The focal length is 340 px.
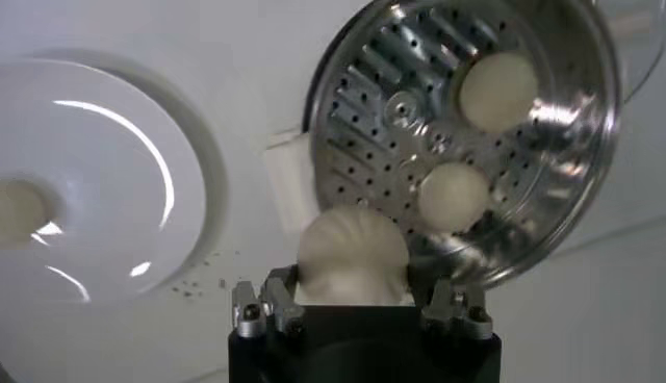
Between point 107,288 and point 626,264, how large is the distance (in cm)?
92.9

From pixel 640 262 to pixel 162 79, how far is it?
91.2cm

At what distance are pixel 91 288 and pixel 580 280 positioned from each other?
2.780ft

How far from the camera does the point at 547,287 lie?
64.4cm

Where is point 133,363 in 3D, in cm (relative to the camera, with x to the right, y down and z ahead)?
(-32.8, 27.5, 54.5)

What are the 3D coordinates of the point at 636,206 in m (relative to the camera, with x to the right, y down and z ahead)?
(0.569, 0.026, 0.642)

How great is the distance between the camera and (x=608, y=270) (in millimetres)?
663

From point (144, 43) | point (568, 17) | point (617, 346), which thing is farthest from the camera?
point (617, 346)

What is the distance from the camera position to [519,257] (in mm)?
349

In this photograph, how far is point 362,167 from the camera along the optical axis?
36.3 cm

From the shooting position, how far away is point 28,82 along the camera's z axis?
1.306 feet

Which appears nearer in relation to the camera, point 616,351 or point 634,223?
point 634,223

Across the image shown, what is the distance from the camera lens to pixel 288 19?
43.7 cm

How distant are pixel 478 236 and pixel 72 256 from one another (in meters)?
0.547

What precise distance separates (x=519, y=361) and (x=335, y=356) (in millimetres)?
747

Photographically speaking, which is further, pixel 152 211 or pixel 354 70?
pixel 152 211

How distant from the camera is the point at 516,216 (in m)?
0.394

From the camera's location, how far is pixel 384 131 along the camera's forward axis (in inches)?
13.96

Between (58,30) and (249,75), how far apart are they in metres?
0.219

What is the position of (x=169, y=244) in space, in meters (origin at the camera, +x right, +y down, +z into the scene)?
(-0.239, 0.073, 0.483)

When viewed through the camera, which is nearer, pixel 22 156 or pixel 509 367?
pixel 22 156

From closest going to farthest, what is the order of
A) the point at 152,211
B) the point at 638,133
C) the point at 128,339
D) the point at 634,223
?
the point at 152,211, the point at 128,339, the point at 638,133, the point at 634,223

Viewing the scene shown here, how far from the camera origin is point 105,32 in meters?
0.405
